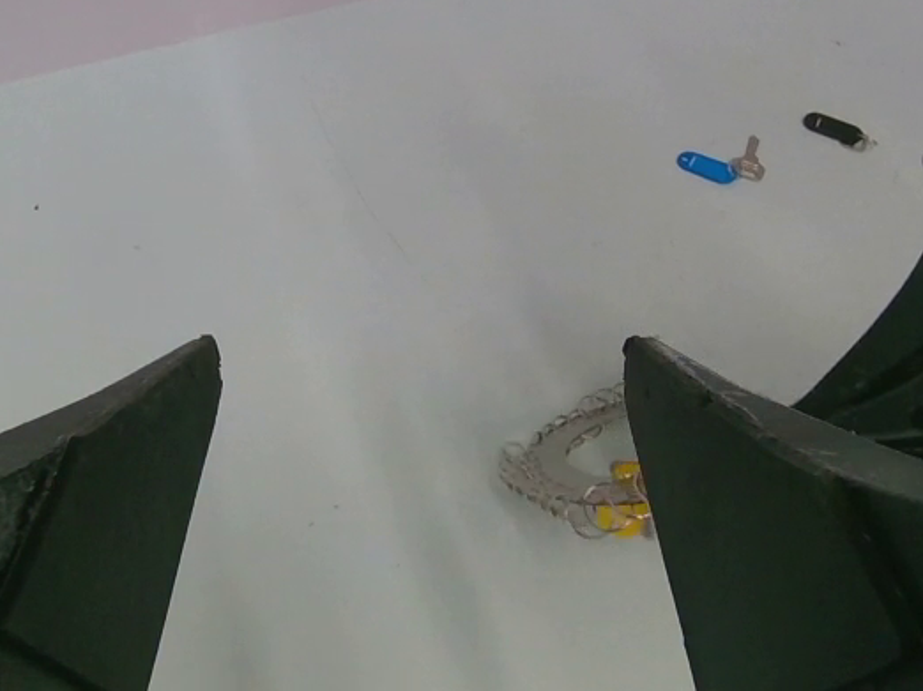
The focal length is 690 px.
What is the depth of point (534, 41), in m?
0.659
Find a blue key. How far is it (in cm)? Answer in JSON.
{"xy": [708, 167], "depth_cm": 56.2}
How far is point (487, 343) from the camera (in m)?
0.464
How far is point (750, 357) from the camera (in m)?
0.462
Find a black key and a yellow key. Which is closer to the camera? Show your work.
Black key: pixel (831, 126), depth ≈ 58.9 cm
Yellow key: pixel (619, 516), depth ≈ 39.6 cm
Compare the depths: 39.6 < 58.9
Answer: yellow key
